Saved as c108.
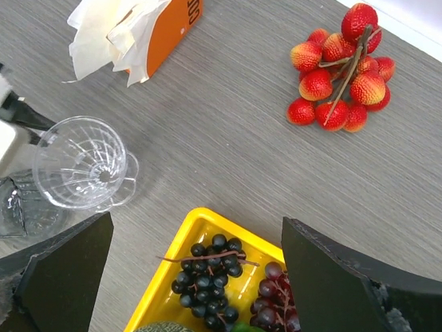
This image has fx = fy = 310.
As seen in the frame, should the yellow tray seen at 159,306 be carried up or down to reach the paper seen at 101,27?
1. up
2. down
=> 1.
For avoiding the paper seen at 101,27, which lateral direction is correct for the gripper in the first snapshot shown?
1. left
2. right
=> 2.
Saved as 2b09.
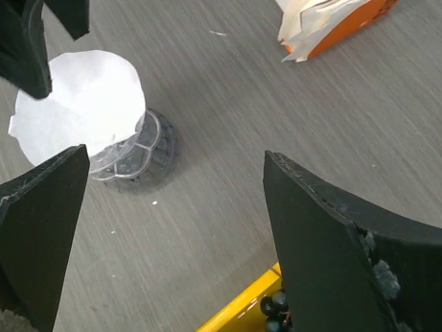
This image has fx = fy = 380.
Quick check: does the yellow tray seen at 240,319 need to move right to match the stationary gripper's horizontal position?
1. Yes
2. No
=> 2.
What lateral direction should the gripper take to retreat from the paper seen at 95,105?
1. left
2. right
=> 2.
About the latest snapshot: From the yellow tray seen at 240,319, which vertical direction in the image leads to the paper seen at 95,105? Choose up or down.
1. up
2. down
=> 1.
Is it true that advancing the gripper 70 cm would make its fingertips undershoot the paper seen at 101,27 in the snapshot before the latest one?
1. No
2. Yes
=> 1.
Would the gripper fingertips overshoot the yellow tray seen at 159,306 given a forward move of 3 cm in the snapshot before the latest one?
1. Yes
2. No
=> 2.
